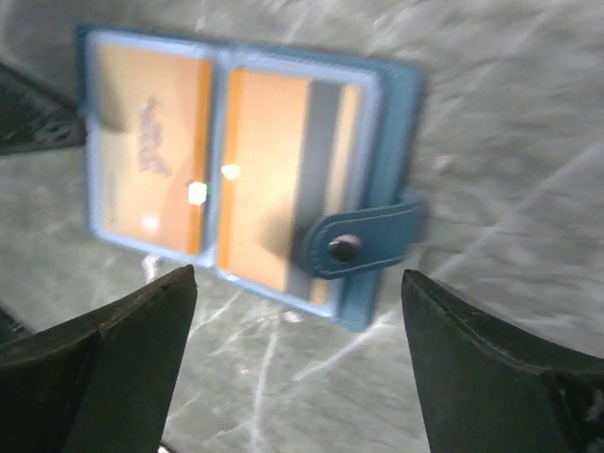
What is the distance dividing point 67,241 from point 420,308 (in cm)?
22.6

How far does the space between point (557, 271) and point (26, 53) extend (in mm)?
281

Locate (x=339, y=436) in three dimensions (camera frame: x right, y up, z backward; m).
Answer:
(0.018, -0.099, -0.196)

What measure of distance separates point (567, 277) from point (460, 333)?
71 millimetres

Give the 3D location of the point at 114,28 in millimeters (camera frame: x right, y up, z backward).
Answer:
(-87, 92, -195)

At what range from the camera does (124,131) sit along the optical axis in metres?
0.19

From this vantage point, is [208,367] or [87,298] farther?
[87,298]

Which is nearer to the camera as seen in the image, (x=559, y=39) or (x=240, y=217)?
(x=559, y=39)

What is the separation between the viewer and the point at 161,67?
17.4 centimetres

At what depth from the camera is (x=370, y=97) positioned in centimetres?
14.7

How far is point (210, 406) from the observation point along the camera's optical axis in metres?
0.23

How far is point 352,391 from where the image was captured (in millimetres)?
186

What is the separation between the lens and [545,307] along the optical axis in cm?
14.0

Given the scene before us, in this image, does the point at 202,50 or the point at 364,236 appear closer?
the point at 364,236

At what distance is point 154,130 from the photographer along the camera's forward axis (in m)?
0.18

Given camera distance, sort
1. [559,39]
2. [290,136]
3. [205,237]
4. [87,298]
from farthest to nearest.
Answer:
[87,298], [205,237], [290,136], [559,39]

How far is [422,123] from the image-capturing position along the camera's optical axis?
0.474 feet

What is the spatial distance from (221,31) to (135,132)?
58mm

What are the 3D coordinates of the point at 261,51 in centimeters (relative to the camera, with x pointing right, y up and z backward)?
(-1.6, 6.9, -16.4)

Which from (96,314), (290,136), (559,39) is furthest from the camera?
(290,136)

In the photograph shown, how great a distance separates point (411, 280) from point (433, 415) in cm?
4.1

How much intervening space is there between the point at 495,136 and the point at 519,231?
0.03m

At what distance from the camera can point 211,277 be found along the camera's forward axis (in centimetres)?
20.9
